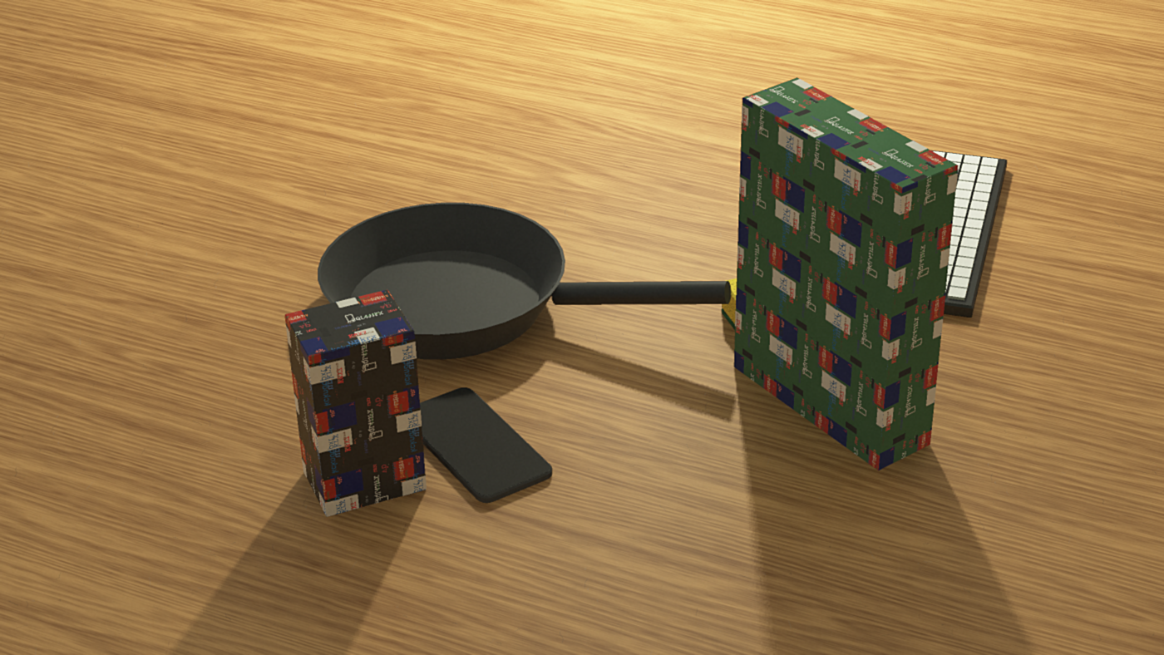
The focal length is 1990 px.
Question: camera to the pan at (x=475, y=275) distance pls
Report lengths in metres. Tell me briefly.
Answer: 1.99 metres from the camera.

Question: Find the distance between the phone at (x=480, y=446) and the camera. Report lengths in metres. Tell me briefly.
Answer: Approximately 1.75 metres.

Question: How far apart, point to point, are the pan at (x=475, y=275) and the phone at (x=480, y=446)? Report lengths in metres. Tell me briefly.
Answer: roughly 0.29 metres

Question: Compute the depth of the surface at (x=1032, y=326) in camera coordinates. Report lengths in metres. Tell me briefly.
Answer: About 1.90 metres.

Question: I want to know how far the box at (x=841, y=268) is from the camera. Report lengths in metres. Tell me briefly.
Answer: It's roughly 1.67 metres from the lens.

